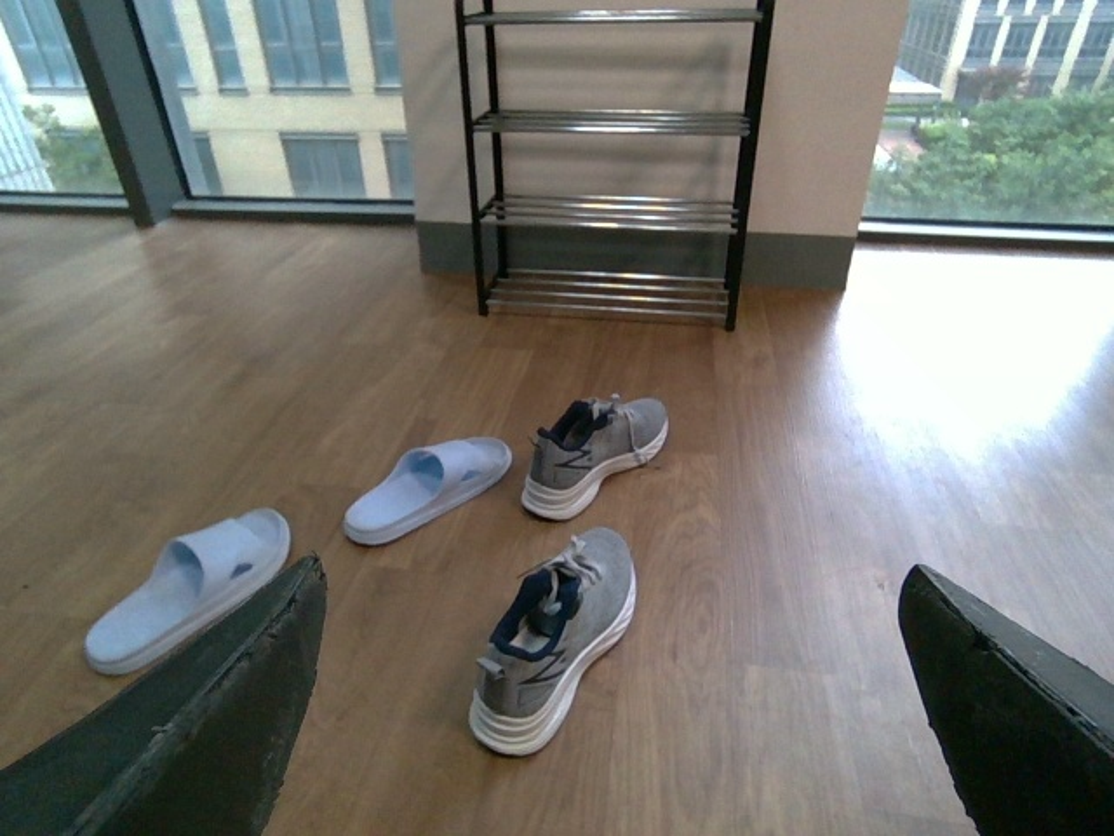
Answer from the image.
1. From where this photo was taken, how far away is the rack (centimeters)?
150.3
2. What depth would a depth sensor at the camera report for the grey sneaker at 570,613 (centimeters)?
62.3
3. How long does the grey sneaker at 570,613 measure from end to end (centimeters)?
25.8
